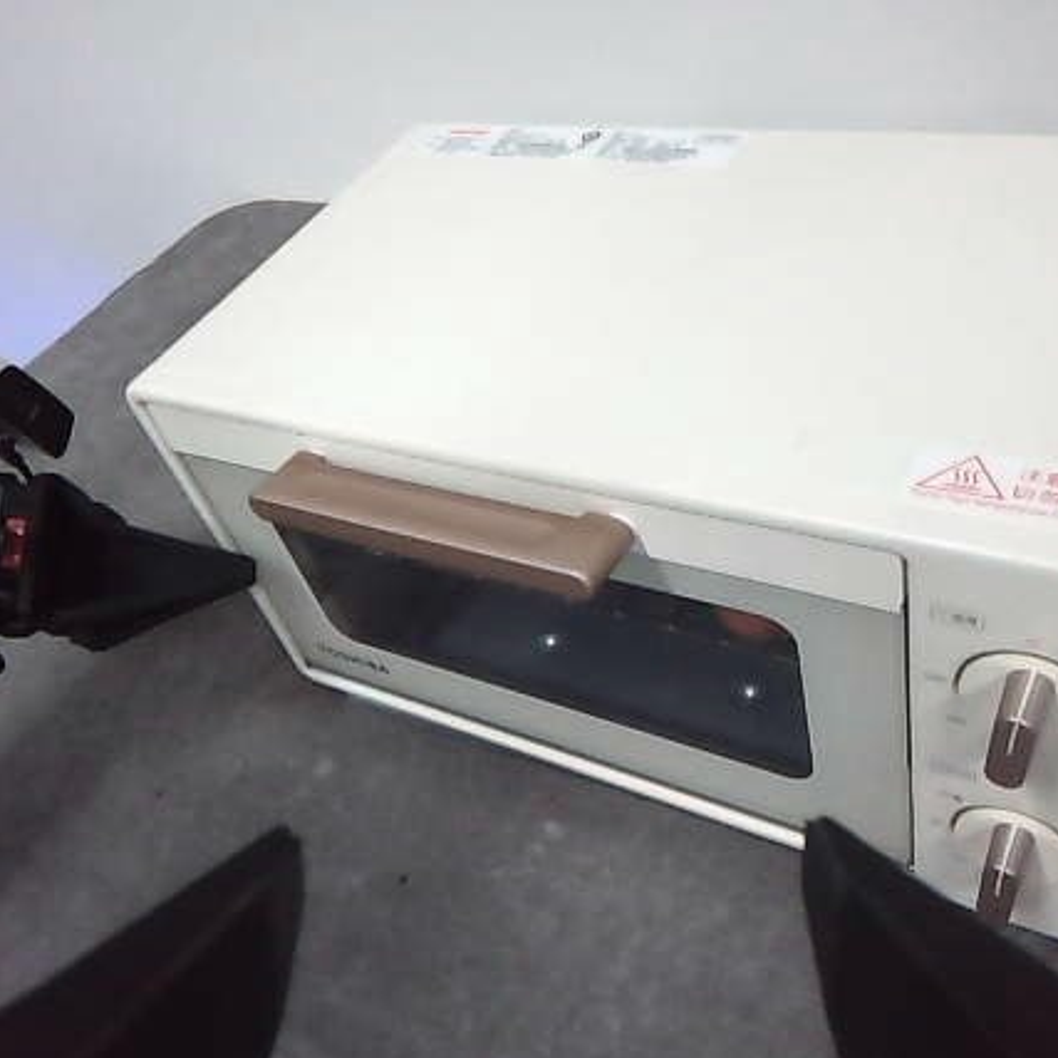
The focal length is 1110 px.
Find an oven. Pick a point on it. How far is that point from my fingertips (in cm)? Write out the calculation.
Where the fingertips would meet: at (558, 859), depth ~ 12.3 cm
Oven: at (729, 298), depth ~ 36.9 cm
Forward = object depth - fingertip depth = 36.9 - 12.3 = 24.6 cm
Right of the fingertips ~ 5.8 cm
Down from the fingertips ~ -12.6 cm
Total distance = sqrt(forward**2 + right**2 + down**2) = sqrt(24.6**2 + 5.8**2 + (-12.6)**2) = 28.2 cm
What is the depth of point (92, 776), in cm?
56.9
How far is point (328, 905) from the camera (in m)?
0.485
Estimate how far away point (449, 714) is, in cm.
51.2
